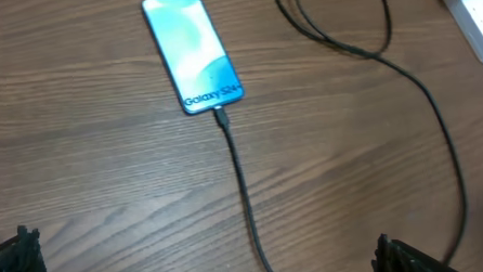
The horizontal offset in the image from the tool tip to the phone is 1.1 cm to the left.
The phone lies ahead of the gripper tips, along the gripper axis, by 32.5 cm.
